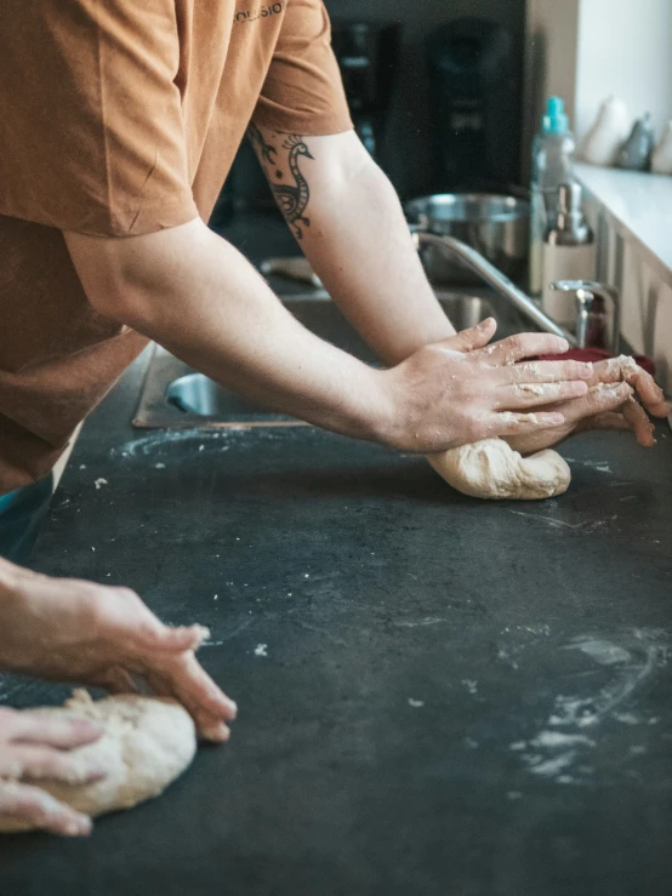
In this image, which is closer: the surface at (514, 387) or the plastic bottle with blue cap?

The surface at (514, 387)

The plastic bottle with blue cap located at (548, 180) to the white container located at (605, 133), how far?

0.3 feet

What depth does the camera see the white container located at (605, 133) at?

7.0 feet

How far into the scene is the metal pot, counting from the camera?

7.2 feet

I want to know how far the metal pot located at (474, 230) is from the surface at (300, 389).

2.5 feet

What distance is there between the surface at (620, 56) and the surface at (514, 387)?

2.5 feet

Report the depth value at the surface at (300, 389).

4.8 feet

If I'm looking through this camera, how far away is the surface at (588, 68)?

7.1 feet

